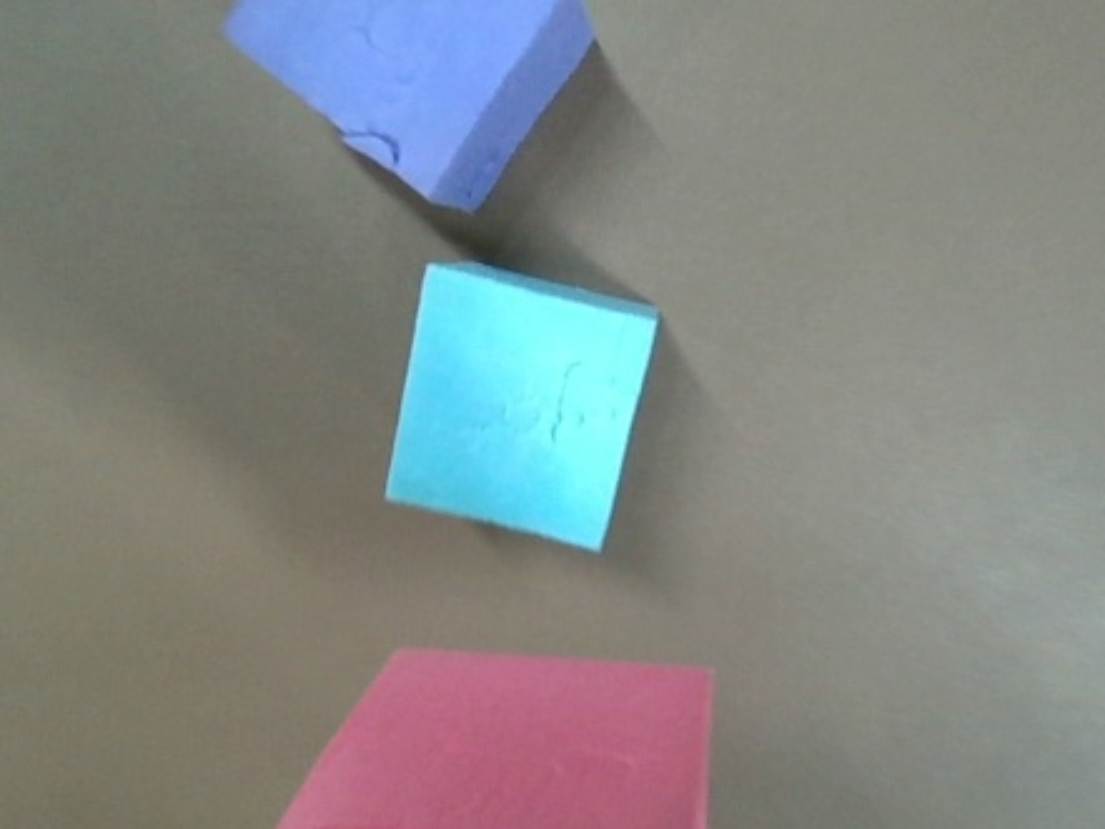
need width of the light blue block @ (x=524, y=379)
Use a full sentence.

The real-world width of the light blue block @ (x=524, y=379) is close to 2.3 in.

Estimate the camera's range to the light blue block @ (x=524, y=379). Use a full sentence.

Looking through the camera, the light blue block @ (x=524, y=379) is about 9.6 in away.

